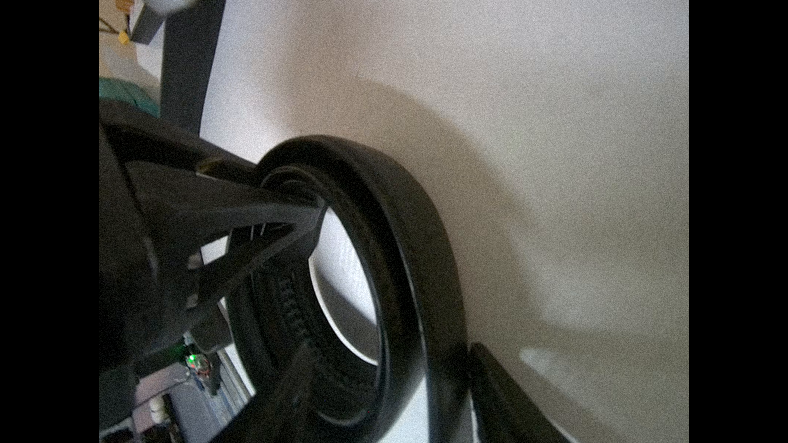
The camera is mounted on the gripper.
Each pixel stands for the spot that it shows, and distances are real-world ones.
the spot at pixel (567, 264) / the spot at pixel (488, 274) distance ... 25 millimeters.
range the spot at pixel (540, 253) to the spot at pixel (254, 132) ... 190 millimeters.
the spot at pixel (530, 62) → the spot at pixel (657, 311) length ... 74 millimeters.
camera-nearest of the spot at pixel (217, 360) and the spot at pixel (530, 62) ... The spot at pixel (530, 62).
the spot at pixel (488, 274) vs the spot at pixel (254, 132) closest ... The spot at pixel (488, 274).
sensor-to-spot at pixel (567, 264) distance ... 81 millimeters.
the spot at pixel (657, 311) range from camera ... 71 millimeters.
